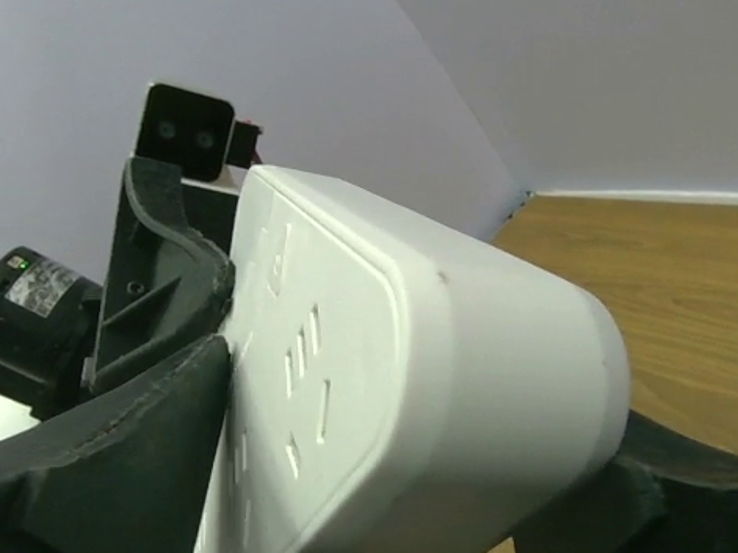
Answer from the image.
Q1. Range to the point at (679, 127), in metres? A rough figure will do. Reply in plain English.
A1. The point at (679, 127) lies at roughly 0.66 metres from the camera.

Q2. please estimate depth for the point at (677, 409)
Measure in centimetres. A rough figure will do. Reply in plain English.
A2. The point at (677, 409) appears at a camera distance of 51 centimetres.

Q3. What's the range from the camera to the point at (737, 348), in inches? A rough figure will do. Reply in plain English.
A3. The point at (737, 348) sits 20 inches from the camera.

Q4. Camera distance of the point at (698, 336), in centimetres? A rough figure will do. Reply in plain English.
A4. The point at (698, 336) appears at a camera distance of 55 centimetres.

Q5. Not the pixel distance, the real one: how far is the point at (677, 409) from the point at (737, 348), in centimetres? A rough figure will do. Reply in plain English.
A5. Going straight from the point at (677, 409) to the point at (737, 348) covers 7 centimetres.

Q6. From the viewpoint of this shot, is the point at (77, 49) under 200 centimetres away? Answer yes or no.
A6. yes

